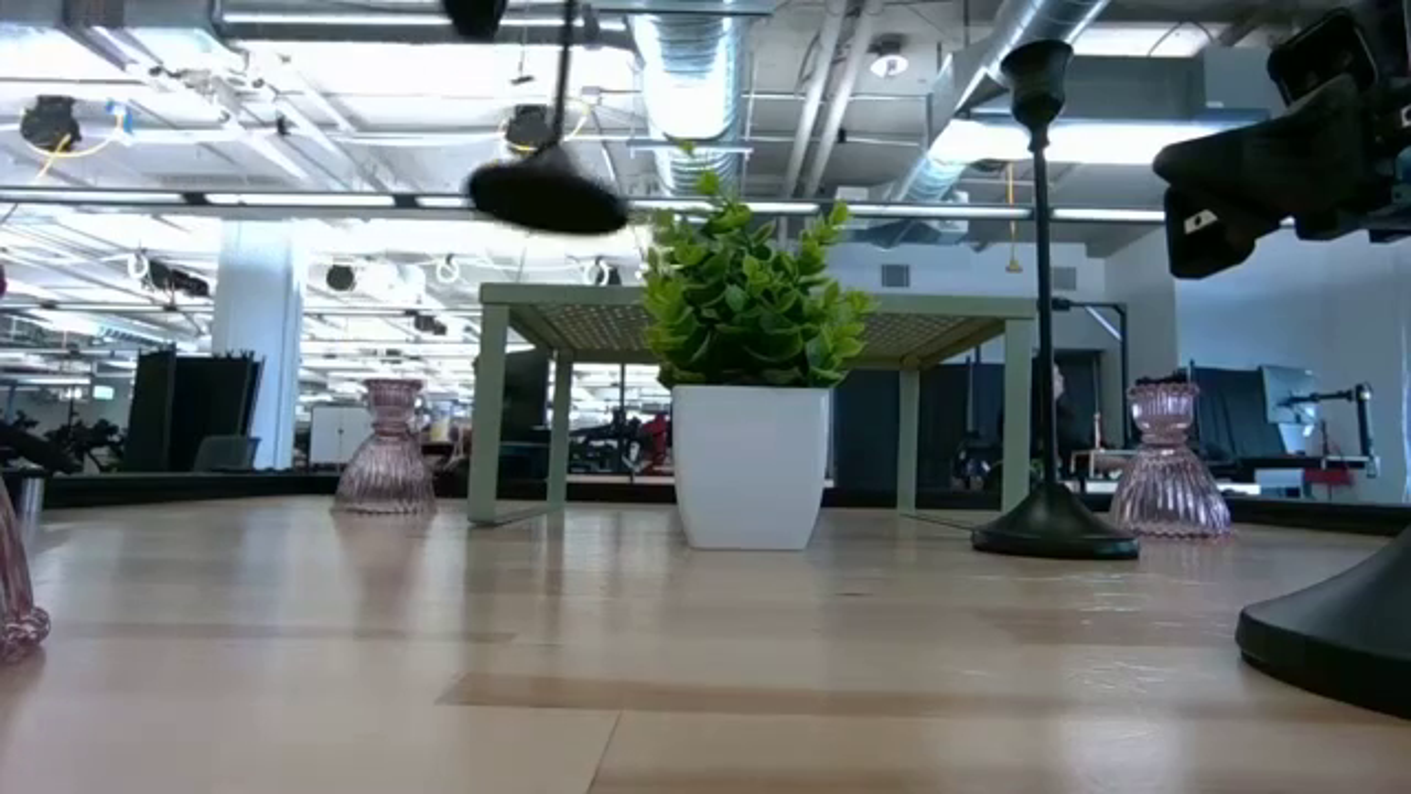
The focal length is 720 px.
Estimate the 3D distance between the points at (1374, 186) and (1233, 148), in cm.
6.0
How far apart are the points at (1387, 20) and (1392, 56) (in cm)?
1.6
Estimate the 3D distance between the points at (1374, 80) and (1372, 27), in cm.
2.5
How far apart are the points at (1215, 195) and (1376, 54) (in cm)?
9.4
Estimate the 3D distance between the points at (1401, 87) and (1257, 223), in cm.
7.9
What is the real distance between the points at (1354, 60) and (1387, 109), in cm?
4.4
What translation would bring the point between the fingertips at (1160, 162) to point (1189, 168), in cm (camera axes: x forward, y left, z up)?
-0.7, -1.0, -0.5
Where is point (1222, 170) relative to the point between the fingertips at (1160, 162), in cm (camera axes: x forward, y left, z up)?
-1.0, -2.3, -0.7
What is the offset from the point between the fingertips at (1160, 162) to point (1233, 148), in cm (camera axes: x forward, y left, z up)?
-1.0, -2.9, 0.3
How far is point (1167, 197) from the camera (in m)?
0.45
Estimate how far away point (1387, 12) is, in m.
0.34
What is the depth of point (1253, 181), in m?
0.34
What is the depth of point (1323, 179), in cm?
33.4
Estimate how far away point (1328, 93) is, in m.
0.33
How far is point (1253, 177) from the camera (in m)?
0.34
